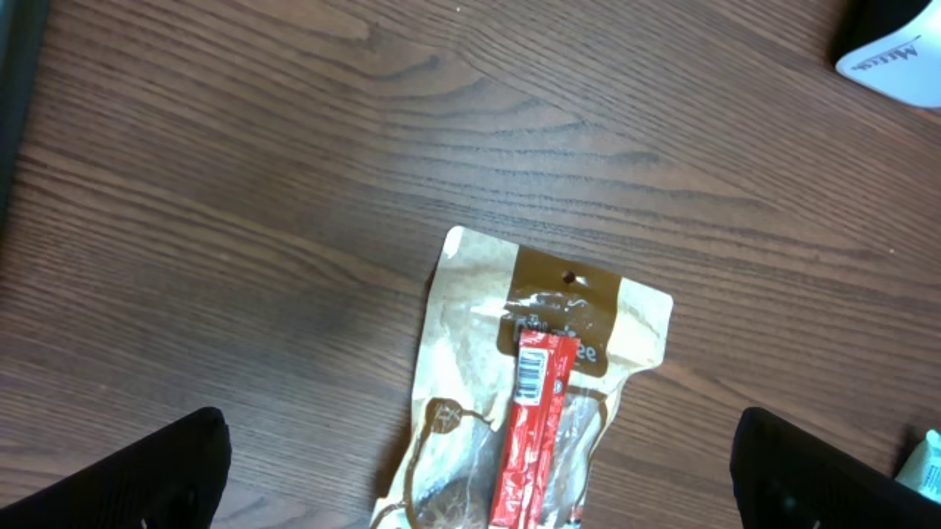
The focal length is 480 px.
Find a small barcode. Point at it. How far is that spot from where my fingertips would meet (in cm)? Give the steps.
Where the fingertips would meet: at (468, 434), depth ≈ 9.5 cm
Small barcode: at (531, 369), depth ≈ 26.4 cm
Ahead = object depth − fingertip depth = 26.4 − 9.5 = 16.9 cm
Right of the fingertips ≈ 3.3 cm
Down from the fingertips ≈ 2.4 cm
Straight-line distance = √(ahead² + right² + down²) = √(16.9² + 3.3² + 2.4²) = 17.4 cm
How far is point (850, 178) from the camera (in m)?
0.32
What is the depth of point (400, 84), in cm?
26.3
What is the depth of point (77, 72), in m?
0.24
